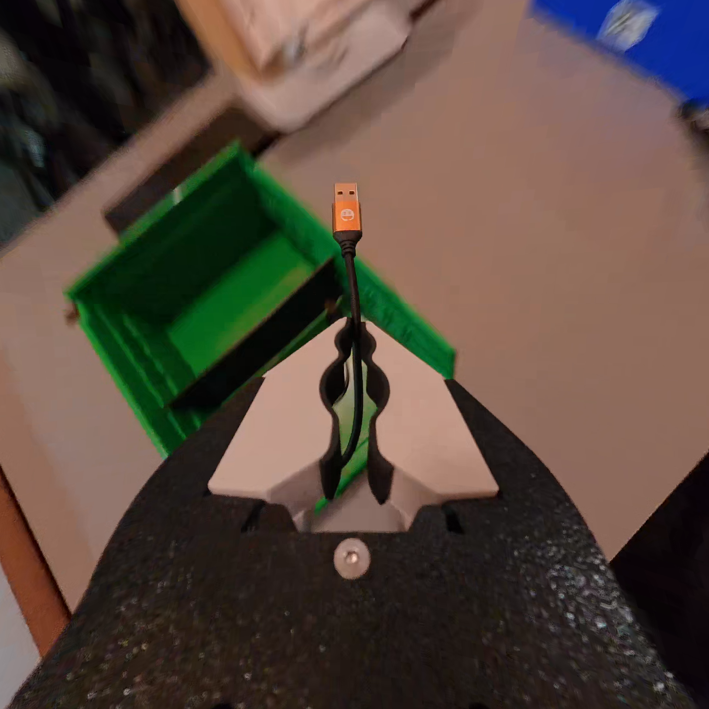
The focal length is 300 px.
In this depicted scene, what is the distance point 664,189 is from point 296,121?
0.447 meters

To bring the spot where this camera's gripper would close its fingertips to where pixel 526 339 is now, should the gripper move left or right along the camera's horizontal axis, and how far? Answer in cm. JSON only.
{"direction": "right", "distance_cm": 17.8}

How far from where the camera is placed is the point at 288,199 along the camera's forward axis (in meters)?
0.266

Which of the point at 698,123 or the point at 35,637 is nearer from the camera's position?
the point at 35,637

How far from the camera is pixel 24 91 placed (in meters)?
1.618

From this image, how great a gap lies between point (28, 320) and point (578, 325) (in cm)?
67.5

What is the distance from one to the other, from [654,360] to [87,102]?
0.931m

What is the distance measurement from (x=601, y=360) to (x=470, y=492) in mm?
318

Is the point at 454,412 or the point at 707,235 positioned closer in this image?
the point at 454,412

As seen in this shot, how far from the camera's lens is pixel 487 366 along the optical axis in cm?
30.8

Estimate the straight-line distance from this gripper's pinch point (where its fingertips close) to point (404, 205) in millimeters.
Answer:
276

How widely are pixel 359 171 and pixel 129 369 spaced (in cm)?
34.3

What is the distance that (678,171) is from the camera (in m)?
0.326

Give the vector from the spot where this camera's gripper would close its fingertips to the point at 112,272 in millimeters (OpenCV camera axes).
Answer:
(-231, -64, 131)

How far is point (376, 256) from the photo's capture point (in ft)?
1.160

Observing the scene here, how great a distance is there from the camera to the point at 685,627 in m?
0.270

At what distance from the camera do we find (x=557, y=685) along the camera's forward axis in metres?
0.038

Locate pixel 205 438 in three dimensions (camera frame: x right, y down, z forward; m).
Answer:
(-0.038, 0.021, 0.076)

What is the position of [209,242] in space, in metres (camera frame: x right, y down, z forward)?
(-0.161, -0.124, 0.330)

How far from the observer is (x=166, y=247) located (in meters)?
0.303

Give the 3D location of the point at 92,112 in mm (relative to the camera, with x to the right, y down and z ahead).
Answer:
(-483, -446, 547)

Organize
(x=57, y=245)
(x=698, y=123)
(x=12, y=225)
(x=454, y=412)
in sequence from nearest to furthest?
(x=454, y=412)
(x=698, y=123)
(x=57, y=245)
(x=12, y=225)

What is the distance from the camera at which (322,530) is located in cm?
29.2

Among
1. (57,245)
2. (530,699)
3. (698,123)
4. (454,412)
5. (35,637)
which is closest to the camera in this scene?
(530,699)

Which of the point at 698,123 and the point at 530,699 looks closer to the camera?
the point at 530,699

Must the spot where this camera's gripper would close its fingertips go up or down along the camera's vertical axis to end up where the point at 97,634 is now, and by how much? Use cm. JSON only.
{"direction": "down", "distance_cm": 5.6}

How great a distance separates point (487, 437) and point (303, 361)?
62mm
